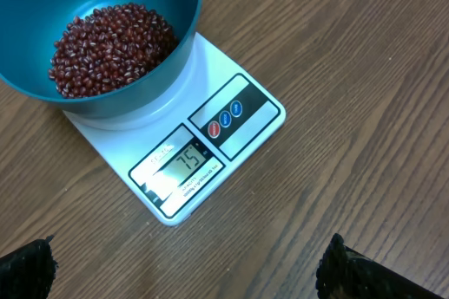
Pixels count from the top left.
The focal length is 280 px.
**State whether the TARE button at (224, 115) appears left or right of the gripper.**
Right

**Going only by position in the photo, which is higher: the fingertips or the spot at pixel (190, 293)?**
The fingertips

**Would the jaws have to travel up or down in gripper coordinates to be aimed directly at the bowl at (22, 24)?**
Up

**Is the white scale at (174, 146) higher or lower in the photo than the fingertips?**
Higher

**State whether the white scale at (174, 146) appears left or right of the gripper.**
Left

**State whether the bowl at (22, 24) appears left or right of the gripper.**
Left

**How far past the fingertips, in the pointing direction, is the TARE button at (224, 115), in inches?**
~7 in

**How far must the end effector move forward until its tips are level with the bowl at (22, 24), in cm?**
~19 cm

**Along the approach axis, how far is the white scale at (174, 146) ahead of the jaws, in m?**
~0.16 m

